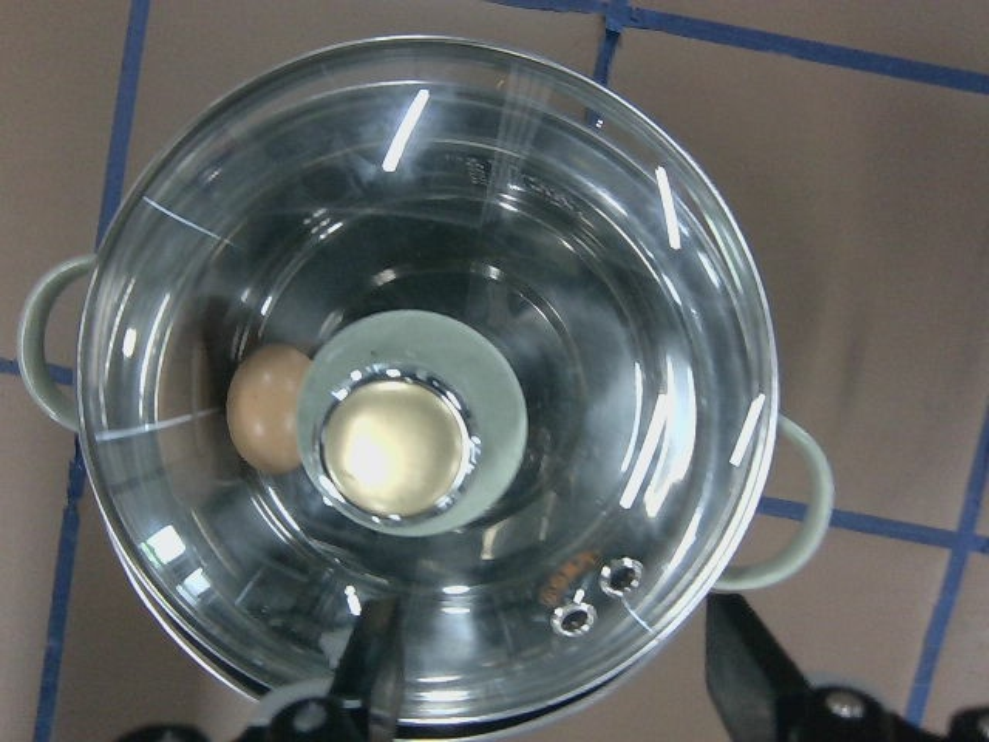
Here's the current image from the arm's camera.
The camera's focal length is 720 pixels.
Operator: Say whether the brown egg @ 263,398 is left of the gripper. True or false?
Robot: true
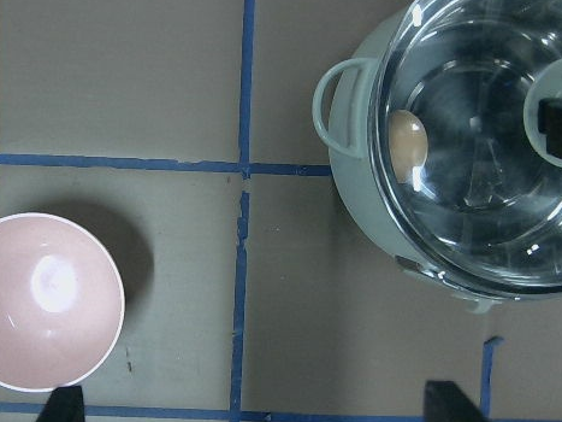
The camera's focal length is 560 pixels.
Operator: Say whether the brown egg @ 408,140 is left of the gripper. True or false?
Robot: false
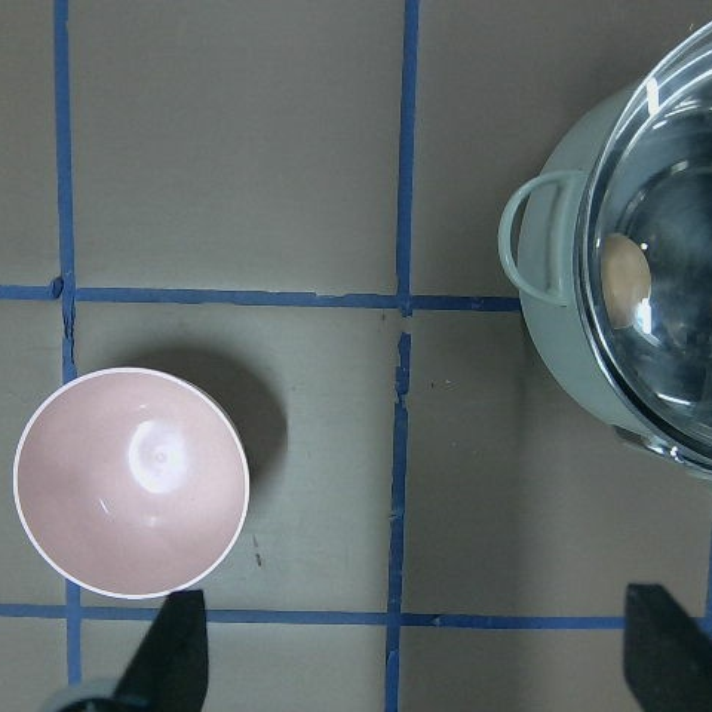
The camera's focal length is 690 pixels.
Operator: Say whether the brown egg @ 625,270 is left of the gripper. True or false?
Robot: false
